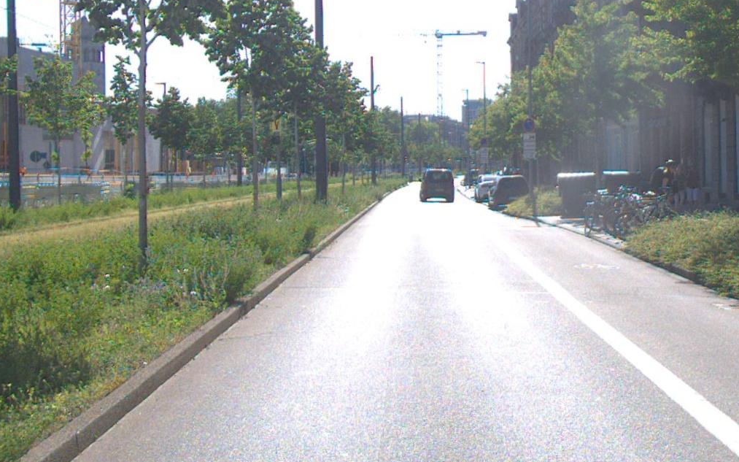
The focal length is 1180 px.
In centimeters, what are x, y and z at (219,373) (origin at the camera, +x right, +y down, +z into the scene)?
(-116, 105, 928)

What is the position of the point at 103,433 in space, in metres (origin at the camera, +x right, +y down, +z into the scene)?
(-1.56, 1.13, 7.11)

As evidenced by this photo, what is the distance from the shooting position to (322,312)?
44.3ft

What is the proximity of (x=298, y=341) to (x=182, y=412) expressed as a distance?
338cm

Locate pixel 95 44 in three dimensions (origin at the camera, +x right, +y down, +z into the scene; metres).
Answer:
(-3.27, -2.13, 14.21)

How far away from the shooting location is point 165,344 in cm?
974

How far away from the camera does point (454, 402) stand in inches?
321

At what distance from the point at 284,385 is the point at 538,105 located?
45684mm

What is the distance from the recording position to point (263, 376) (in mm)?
9184

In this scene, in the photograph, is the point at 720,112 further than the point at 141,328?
Yes

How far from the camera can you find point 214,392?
8477 millimetres

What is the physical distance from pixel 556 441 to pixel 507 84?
6764 cm

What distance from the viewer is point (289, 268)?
18.0 meters

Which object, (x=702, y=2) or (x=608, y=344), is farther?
(x=702, y=2)

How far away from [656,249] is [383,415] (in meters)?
14.6

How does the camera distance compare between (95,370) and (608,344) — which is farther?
(608,344)

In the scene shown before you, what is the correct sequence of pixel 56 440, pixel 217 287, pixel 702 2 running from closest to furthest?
1. pixel 56 440
2. pixel 217 287
3. pixel 702 2

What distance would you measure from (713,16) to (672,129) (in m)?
26.9

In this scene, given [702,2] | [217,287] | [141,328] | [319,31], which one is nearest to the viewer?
[141,328]

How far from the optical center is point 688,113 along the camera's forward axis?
1884 inches

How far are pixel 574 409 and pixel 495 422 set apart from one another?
2.41 ft

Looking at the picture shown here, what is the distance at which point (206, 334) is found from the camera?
10.6 m

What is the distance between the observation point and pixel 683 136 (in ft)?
158
